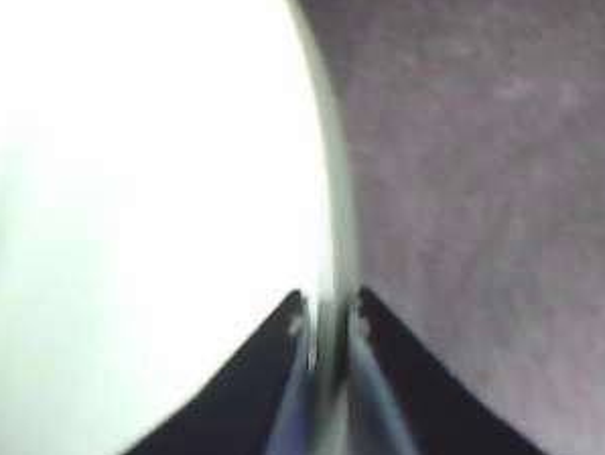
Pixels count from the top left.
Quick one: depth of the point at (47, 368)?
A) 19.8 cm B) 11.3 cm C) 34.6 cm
A
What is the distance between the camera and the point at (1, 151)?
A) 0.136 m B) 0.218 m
B
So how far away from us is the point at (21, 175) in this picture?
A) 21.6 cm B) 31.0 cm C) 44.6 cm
A
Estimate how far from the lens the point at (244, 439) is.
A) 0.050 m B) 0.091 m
B
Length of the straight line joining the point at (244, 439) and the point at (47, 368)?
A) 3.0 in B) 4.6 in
B
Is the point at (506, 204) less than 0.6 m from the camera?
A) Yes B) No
A
